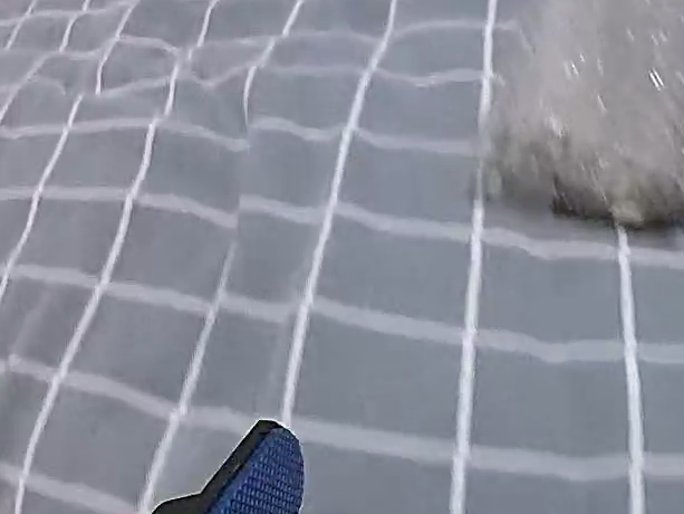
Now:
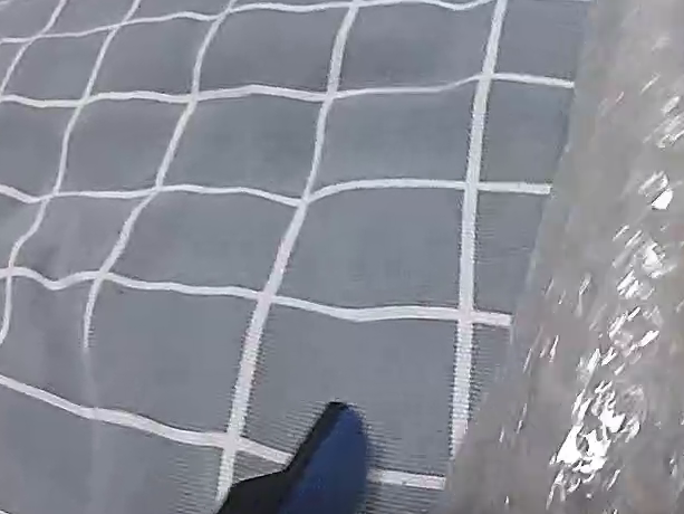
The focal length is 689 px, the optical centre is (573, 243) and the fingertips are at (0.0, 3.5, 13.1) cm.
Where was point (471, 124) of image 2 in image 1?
[487, 0]
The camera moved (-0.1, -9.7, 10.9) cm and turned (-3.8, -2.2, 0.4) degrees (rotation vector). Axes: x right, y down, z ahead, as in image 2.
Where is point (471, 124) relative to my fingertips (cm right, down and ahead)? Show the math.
In image 1: (487, 0)
Lens distortion: too large to triangulate
Depth ≈ 18.0 cm
Right of the camera = (x − centre x) × depth ÷ focal length = (471 − 573) × 18.0 ÷ 689 = -2.7 cm
Down from the camera = (y − centre y) × depth ÷ focal length = (124 − 243) × 18.0 ÷ 689 = -3.1 cm
From the fingertips = (right, down, depth) − fingertips = (-2.7, -3.1, 18.0) − (0.0, 3.5, 13.1) = (-2.7, -6.6, 4.9) cm
Between the fingers? no
